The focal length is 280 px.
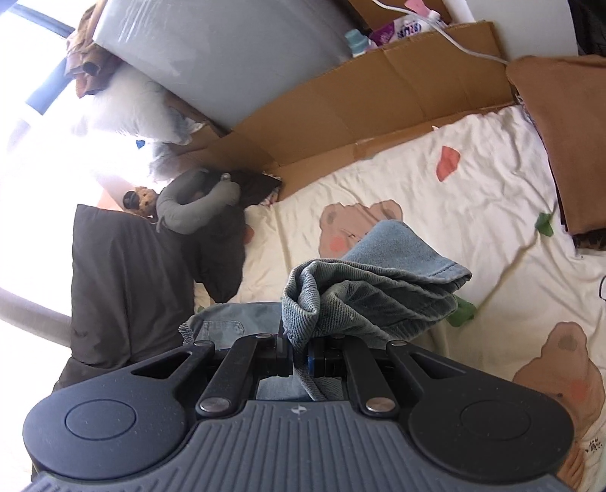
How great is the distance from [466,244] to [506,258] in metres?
0.07

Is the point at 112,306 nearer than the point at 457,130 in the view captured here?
No

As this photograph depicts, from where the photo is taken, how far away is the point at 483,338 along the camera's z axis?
1.096 ft

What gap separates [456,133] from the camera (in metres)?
0.46

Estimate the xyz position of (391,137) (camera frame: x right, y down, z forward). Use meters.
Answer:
(0.216, -0.282, 0.609)

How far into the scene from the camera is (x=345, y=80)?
51.6 cm

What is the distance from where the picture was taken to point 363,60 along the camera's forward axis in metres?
0.46

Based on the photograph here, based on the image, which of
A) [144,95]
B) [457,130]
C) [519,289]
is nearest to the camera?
[519,289]

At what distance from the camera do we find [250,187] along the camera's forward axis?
0.84m

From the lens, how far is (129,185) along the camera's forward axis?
828mm

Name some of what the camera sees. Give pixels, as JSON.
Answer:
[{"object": "brown cushion", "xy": [568, 132]}, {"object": "jeans", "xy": [363, 287]}]

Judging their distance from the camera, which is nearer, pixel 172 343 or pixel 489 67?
pixel 489 67

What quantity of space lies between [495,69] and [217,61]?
607mm

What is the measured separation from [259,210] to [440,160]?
1.579 ft

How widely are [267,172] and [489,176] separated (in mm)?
673

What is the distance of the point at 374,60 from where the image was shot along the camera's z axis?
447 millimetres

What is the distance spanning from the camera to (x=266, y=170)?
0.90 m

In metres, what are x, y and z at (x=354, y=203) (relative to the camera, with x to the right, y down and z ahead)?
(0.116, -0.111, 0.589)
